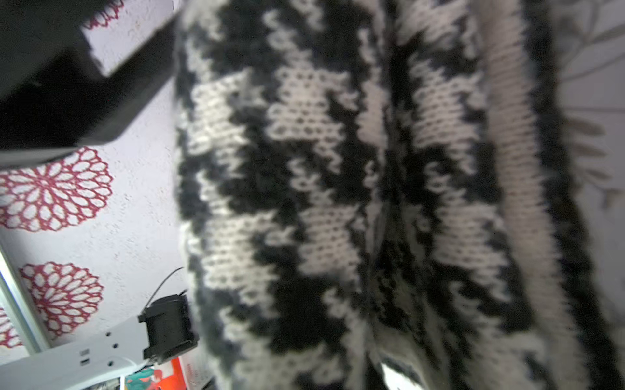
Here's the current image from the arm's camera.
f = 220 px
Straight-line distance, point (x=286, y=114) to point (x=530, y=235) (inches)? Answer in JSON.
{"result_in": 2.8}
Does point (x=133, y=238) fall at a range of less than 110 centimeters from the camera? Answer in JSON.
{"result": true}
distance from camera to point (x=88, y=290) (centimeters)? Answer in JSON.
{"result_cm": 57.0}
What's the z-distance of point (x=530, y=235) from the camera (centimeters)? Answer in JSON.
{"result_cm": 5.9}
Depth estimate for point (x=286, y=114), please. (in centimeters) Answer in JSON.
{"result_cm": 4.6}
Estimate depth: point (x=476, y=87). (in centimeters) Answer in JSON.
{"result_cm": 5.4}
